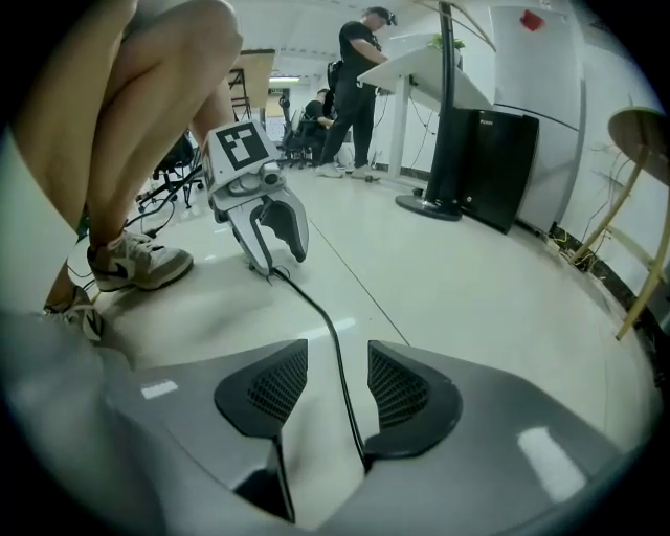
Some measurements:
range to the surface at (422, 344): 0.155m.
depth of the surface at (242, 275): 0.236m.
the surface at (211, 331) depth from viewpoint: 0.152m.
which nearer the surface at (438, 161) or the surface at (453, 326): The surface at (453, 326).
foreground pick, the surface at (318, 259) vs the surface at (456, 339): The surface at (456, 339).
